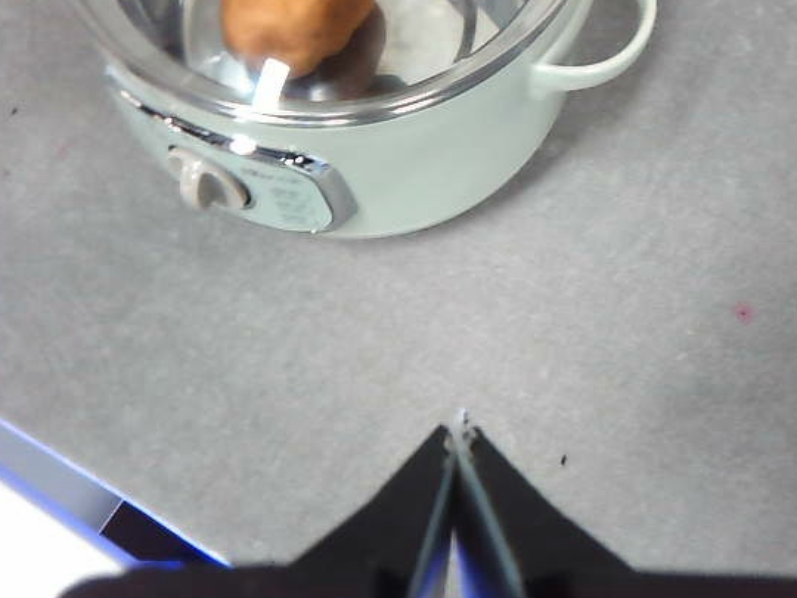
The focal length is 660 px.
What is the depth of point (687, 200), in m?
0.397
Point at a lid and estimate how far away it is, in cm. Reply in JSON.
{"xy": [449, 21], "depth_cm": 39.9}
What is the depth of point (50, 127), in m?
0.408
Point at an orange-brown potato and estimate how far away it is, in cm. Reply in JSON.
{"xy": [292, 11], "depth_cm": 30.7}
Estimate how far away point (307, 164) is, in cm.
28.3
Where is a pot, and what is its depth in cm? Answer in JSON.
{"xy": [381, 143], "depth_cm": 27.5}
